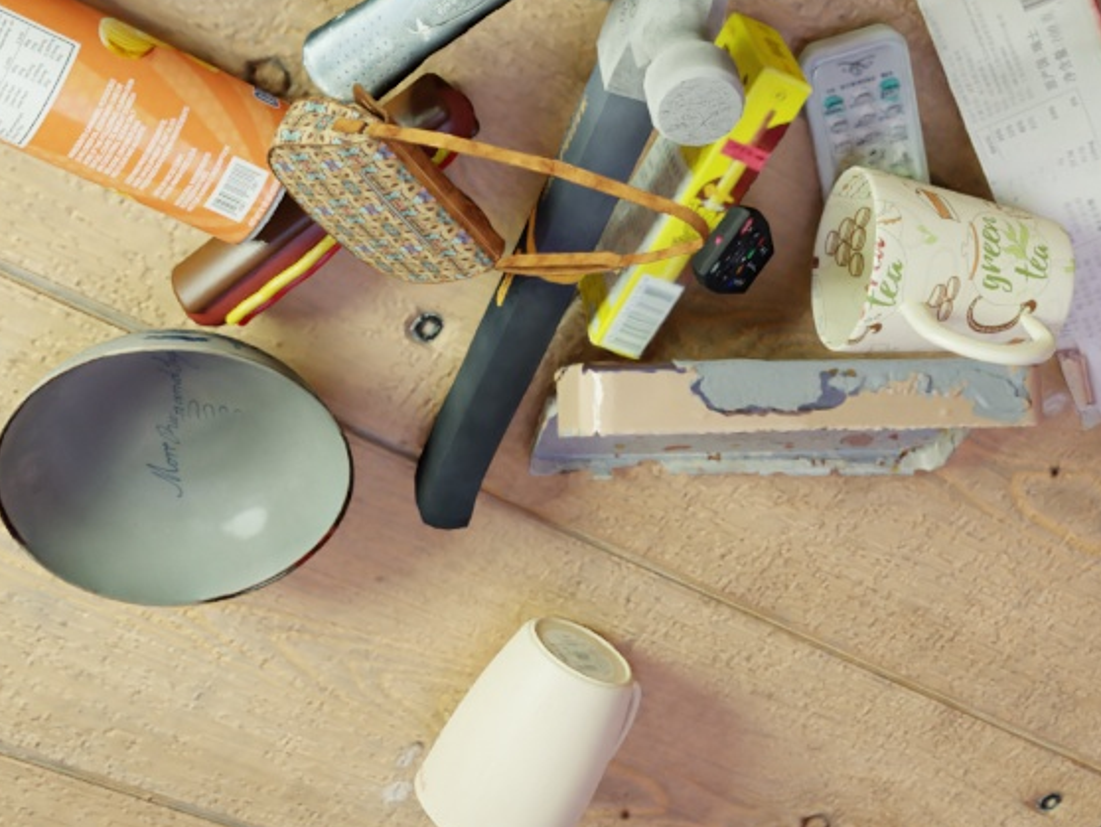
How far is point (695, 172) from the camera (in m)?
0.78
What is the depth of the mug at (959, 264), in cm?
78.1
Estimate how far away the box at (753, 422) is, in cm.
84.2
